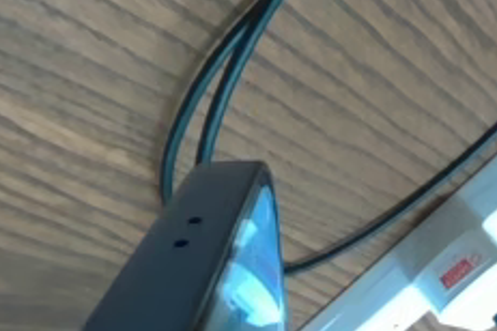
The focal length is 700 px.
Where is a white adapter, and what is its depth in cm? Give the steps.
Pixel: (450, 271)
Endpoints: (403, 240), (484, 330)
Size in pixels = √((484 - 403)² + (330 - 240)²) = 121 px
Actual size ≈ 6.4 cm
Distance from the camera = focal length · actual size / size in pixels = 700 · 6.4 / 121 = 37.0 cm
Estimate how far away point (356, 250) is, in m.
0.374
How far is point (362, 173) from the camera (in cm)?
31.7
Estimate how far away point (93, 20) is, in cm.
18.8
